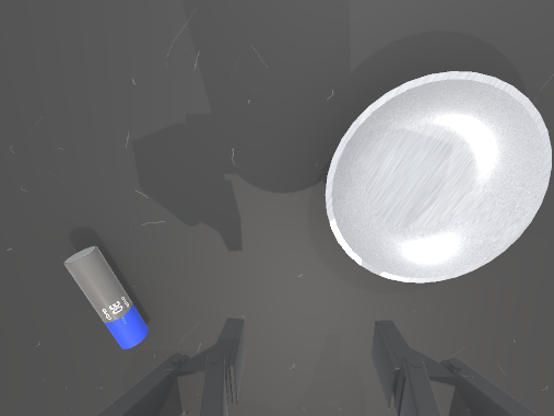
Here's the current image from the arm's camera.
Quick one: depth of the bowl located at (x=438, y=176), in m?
0.157 m
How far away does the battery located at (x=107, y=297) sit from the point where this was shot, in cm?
17.5 cm
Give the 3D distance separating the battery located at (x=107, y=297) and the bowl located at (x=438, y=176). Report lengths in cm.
19.6 cm
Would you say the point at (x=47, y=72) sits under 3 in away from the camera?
No
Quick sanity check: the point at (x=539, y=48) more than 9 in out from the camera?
No
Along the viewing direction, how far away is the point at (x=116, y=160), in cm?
16.3 cm
